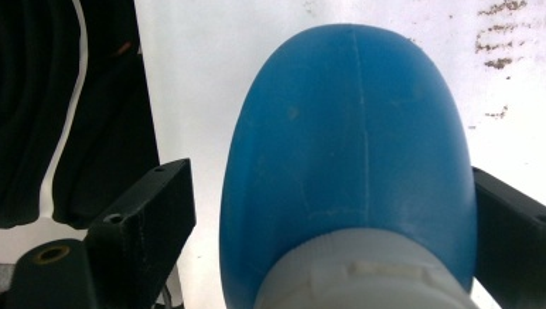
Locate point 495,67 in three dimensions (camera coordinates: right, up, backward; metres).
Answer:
(0.146, 0.057, -0.196)

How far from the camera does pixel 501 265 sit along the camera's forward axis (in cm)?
7.0

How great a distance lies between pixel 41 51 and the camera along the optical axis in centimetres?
27.9

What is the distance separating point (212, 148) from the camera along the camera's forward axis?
0.741ft

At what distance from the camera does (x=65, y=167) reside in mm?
328

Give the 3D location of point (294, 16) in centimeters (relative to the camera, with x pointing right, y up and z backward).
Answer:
(1.5, 9.0, -20.1)

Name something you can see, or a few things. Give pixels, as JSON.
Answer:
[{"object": "bottle", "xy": [344, 131]}]

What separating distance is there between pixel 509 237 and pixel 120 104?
366 mm

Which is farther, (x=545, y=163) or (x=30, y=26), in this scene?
(x=30, y=26)

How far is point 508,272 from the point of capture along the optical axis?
2.67 inches

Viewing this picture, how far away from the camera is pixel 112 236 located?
0.214 ft

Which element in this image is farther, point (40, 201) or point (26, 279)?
point (40, 201)

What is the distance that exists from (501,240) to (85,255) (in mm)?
92

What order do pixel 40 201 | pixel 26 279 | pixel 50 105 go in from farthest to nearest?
pixel 40 201 → pixel 50 105 → pixel 26 279

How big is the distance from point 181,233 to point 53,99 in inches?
11.25

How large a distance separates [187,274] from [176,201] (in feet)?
0.60

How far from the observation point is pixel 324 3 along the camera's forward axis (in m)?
0.20

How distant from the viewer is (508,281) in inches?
2.67
